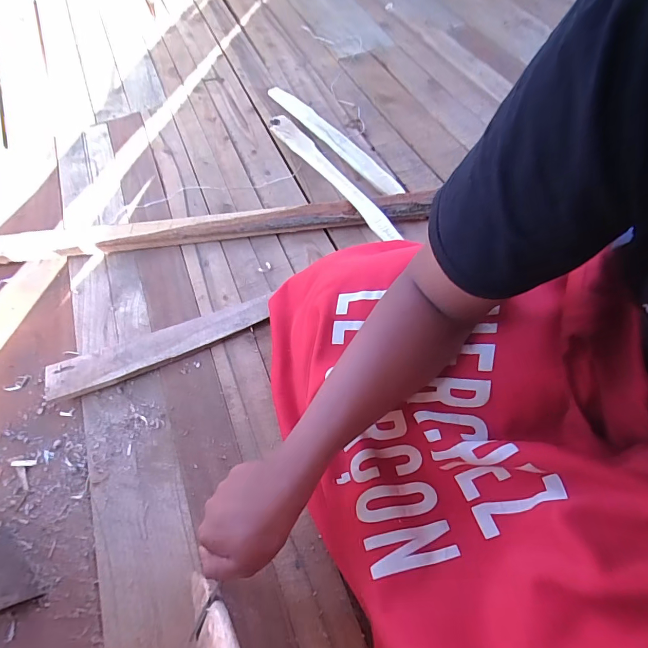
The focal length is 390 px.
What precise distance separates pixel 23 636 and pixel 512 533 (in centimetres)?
54.8

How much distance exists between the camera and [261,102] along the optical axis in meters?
0.953

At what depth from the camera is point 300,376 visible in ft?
1.646

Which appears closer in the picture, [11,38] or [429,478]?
[429,478]

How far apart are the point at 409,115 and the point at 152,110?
0.613 m

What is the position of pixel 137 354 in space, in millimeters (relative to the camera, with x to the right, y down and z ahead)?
(-286, 48, 593)

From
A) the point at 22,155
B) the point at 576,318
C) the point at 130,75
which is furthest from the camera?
the point at 130,75

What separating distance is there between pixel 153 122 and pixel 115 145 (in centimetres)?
10.5

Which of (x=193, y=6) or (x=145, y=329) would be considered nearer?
(x=145, y=329)

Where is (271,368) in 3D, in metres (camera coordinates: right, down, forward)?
(-0.079, 0.066, 0.571)

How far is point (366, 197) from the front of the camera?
2.318 feet

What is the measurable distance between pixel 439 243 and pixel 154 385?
0.472 metres

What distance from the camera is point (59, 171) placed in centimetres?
87.9

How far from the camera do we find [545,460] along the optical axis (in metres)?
0.340

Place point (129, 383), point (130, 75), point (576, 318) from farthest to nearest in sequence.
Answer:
point (130, 75), point (129, 383), point (576, 318)

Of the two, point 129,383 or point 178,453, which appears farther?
point 129,383

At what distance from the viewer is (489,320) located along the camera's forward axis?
39.8 centimetres

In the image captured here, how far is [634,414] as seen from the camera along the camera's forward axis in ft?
1.100

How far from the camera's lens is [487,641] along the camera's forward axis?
11.38 inches

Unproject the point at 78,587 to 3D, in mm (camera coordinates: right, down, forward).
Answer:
(-295, 317, 459)

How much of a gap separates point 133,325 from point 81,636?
0.414m

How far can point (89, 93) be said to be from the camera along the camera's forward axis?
993mm

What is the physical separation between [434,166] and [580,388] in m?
0.589
